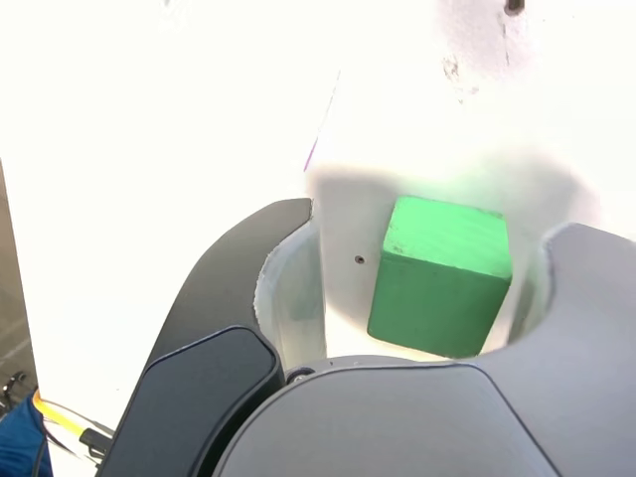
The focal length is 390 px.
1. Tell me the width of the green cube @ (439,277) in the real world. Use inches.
Probably around 1.6 inches.
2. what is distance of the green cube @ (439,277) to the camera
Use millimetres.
124 millimetres, roughly.
